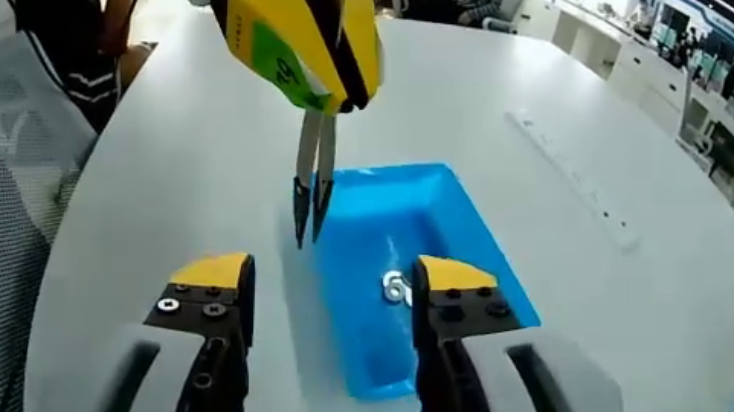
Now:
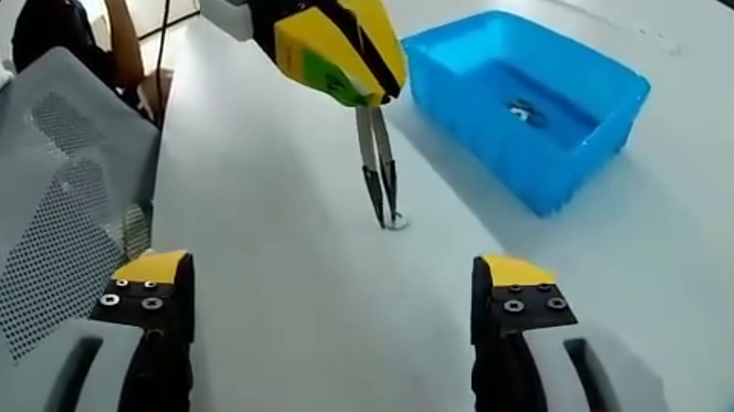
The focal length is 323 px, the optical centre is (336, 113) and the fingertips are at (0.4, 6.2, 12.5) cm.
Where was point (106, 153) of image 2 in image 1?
[41, 140]
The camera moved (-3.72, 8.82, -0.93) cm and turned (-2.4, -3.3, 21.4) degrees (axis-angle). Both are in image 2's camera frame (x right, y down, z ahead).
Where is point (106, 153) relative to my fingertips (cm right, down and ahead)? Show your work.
Match in image 1: (41, 140)
Lens distortion: too large to triangulate
Estimated depth ≈ 24.9 cm
Right of the camera ≈ -22.0 cm
Down from the camera ≈ 3.8 cm
Offset = (right, down, depth) - fingertips = (-22.0, 3.8, 24.9) - (0.4, 6.2, 12.5) = (-22.4, -2.4, 12.4) cm
Between the fingers? no
